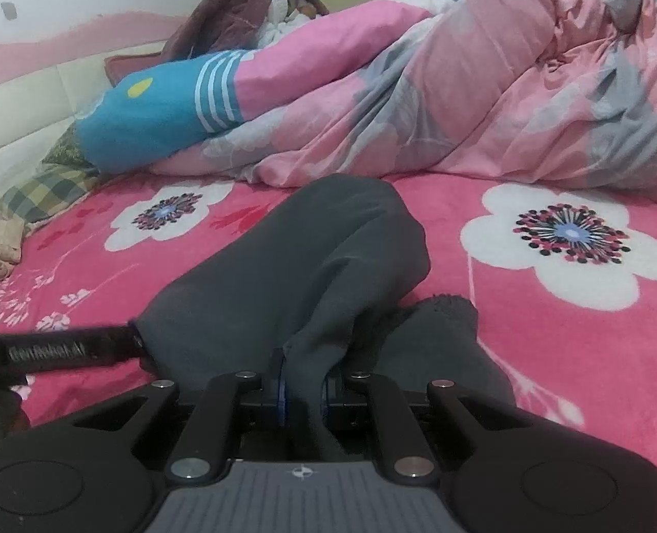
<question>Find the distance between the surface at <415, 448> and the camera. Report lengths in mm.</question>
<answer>62 millimeters</answer>
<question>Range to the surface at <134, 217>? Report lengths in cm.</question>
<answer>61.2 centimeters</answer>
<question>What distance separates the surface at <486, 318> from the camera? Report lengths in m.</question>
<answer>0.269 meters</answer>
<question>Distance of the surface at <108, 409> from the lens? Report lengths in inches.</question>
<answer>2.8 inches</answer>
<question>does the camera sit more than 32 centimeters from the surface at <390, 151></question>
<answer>yes</answer>
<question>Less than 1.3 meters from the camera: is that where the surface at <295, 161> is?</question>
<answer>yes</answer>
